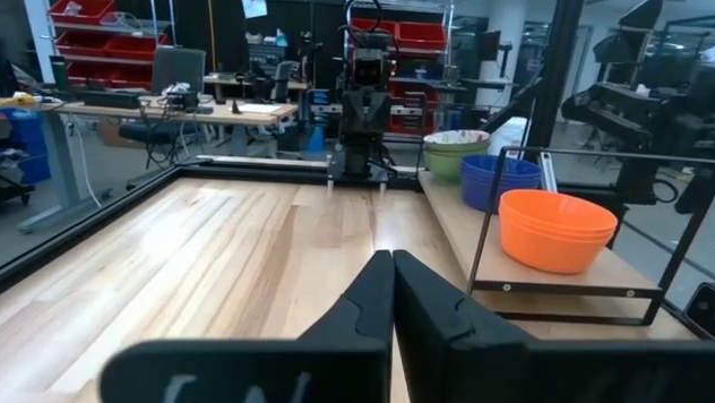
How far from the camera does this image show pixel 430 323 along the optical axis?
0.221 feet

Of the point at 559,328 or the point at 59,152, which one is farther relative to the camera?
the point at 59,152

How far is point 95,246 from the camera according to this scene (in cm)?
47.1

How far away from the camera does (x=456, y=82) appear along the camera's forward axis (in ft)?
11.002

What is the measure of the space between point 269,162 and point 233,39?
3080 mm

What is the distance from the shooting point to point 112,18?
340.1 centimetres

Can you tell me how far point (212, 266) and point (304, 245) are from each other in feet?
0.405

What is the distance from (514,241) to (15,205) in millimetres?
3471

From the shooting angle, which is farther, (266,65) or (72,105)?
(266,65)

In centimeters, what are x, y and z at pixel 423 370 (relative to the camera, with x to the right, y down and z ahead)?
(1.3, 3.4, 7.3)

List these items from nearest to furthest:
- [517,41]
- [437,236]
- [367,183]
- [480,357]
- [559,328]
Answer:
[480,357]
[559,328]
[437,236]
[367,183]
[517,41]

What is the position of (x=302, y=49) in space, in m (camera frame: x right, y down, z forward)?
(-0.511, -1.423, 3.442)

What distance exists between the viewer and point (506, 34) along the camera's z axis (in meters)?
3.371

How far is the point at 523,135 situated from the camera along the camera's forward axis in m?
0.734

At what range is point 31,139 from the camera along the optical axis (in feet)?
9.359

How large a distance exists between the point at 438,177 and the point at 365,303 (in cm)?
63.8

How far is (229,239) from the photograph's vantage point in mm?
514

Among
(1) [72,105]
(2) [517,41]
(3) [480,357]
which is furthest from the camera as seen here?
(2) [517,41]

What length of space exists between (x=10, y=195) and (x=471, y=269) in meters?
3.430

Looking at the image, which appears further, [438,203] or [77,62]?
[77,62]

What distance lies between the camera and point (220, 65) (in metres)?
3.479

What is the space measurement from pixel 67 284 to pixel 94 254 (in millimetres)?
66

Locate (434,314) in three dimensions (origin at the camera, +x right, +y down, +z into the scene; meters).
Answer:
(0.014, 0.021, 0.068)
